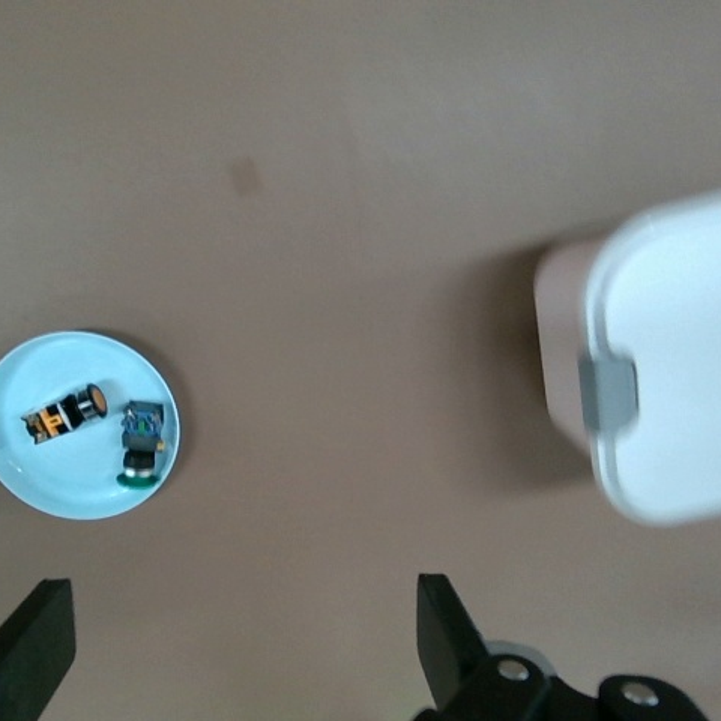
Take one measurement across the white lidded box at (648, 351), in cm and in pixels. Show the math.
Actual size: about 23.9 cm
Edge pixels: (648, 212), (648, 523)
Size in the image = 523 - 212 = 311 px
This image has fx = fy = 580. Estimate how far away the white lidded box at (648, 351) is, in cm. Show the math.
Depth = focal length * actual size / size in the image = 580 * 23.9 / 311 = 44.6 cm
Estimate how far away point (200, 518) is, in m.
0.591
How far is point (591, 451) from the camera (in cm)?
44.7
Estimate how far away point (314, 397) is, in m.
0.568
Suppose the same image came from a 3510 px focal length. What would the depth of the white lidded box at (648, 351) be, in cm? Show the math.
Depth = focal length * actual size / size in the image = 3510 * 23.9 / 311 = 269.7 cm
